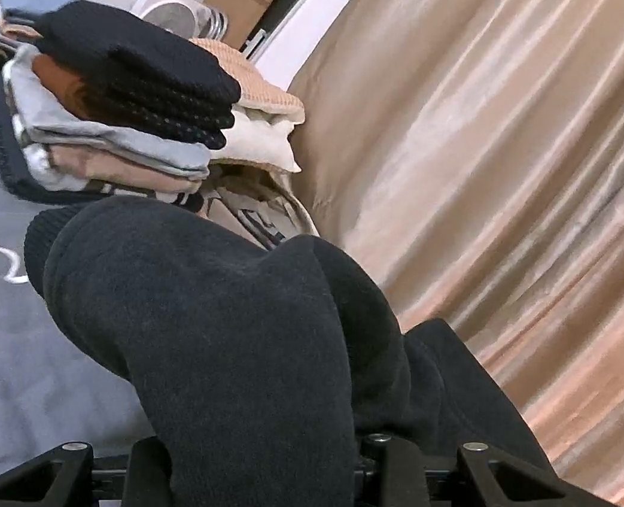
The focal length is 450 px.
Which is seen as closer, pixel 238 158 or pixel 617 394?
pixel 617 394

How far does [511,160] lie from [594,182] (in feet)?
0.641

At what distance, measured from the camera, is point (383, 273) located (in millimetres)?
1059

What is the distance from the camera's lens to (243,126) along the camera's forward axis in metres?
1.117

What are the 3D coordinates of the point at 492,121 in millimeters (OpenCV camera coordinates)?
(416, -311, 943)

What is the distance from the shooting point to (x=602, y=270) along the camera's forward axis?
0.760 meters

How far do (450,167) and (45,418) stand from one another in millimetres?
959

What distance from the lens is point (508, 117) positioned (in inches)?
36.34

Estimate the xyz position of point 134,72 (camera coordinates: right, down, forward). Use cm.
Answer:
(-17.8, -19.3, 41.3)

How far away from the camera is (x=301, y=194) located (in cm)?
124.3

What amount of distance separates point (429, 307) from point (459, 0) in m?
0.801

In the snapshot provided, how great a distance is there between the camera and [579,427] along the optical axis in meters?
0.767

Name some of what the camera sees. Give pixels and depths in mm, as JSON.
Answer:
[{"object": "beige curtain", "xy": [534, 152], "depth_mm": 880}]

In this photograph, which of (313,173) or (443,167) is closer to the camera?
(443,167)

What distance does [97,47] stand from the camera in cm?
37.9

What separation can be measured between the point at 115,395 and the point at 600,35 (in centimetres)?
115.9

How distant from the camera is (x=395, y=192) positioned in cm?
106.2

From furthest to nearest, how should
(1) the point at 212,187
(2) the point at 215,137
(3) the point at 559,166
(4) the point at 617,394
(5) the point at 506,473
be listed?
1. (1) the point at 212,187
2. (3) the point at 559,166
3. (4) the point at 617,394
4. (2) the point at 215,137
5. (5) the point at 506,473
